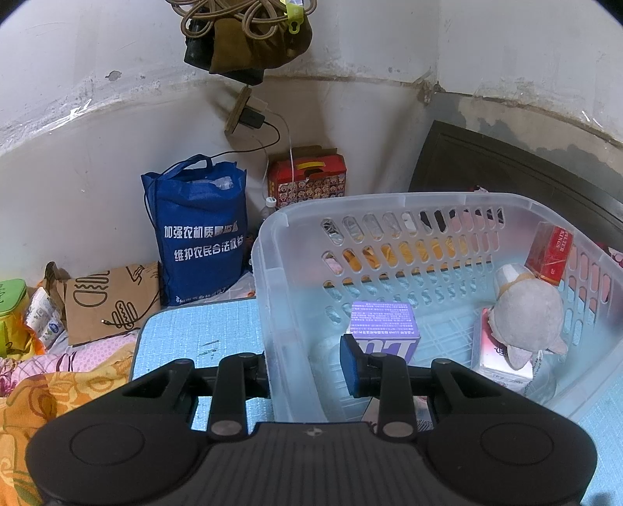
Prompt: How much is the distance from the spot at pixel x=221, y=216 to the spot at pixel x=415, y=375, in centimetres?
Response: 65.7 centimetres

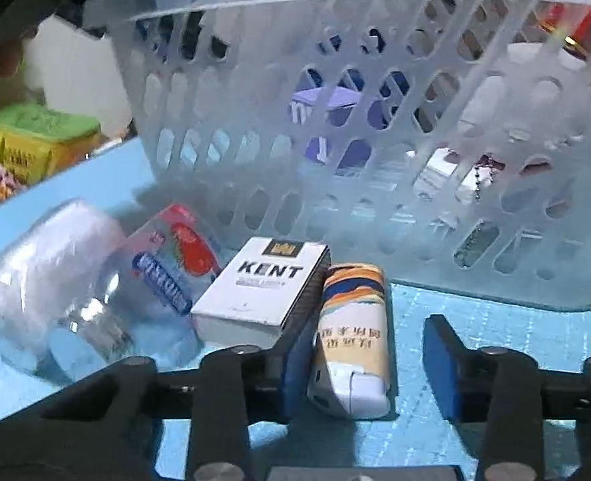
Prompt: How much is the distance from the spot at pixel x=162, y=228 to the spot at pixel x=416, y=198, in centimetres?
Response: 9.8 centimetres

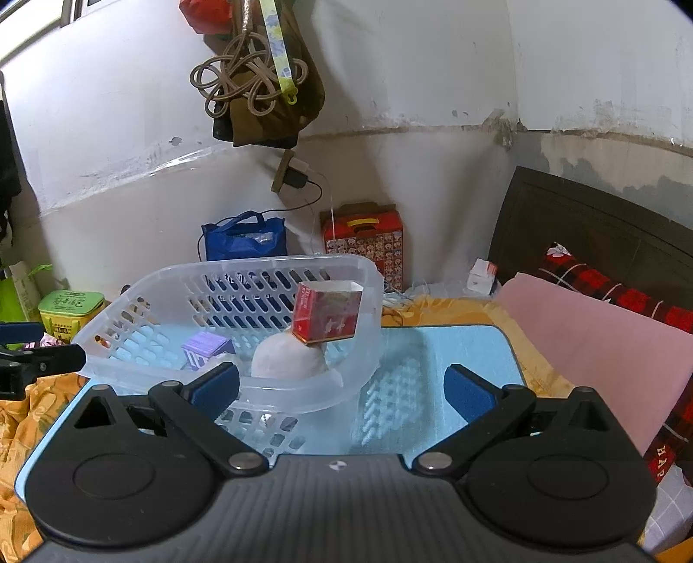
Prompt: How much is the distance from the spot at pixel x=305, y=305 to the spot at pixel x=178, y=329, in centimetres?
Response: 22.3 centimetres

